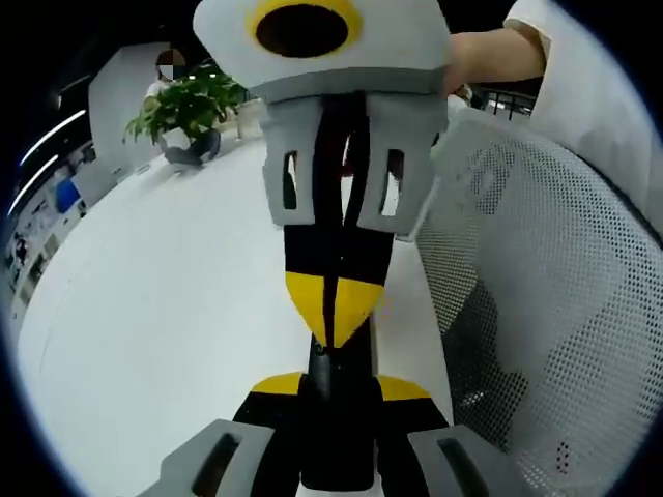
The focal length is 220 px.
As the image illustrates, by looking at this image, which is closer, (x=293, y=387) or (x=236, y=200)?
(x=293, y=387)

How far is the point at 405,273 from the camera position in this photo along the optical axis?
206mm

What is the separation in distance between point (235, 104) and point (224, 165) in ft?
0.864

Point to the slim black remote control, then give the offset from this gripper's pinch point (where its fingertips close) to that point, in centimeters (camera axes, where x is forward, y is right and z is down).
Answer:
[333, 414], offset (-2.5, -0.2, 3.1)

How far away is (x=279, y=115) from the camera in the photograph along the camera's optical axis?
8.5 cm

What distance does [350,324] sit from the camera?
122mm

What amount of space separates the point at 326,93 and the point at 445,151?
0.206m

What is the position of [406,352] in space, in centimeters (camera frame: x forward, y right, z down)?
(15.2, 4.9, 6.7)

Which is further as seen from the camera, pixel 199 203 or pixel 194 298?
pixel 199 203

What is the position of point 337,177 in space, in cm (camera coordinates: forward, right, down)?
(10.9, -0.3, -4.6)

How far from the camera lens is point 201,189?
0.344 metres

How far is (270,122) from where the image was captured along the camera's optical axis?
0.289 feet

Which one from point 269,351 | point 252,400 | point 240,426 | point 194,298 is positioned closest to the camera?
point 240,426

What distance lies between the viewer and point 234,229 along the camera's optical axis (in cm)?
25.2

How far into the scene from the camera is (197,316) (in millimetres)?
165

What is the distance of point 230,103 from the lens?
18.05 inches

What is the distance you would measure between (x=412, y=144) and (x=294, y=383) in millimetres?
120

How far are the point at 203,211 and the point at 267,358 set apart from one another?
0.864 ft
